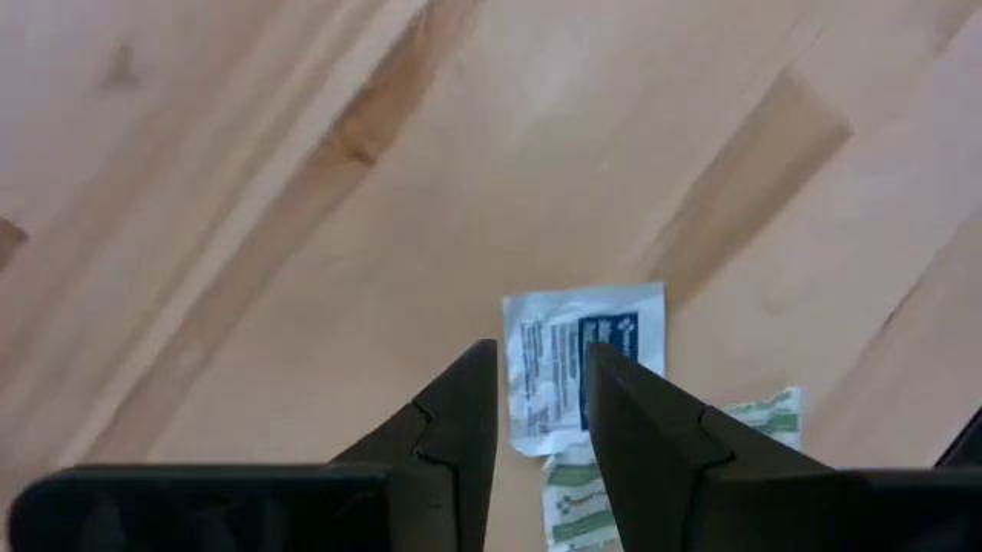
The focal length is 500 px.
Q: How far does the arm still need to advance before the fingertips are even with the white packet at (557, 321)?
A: 4.1cm from the fingertips.
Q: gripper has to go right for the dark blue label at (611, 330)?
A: yes
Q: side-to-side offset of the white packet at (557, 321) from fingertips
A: About 0.9cm right, I think.
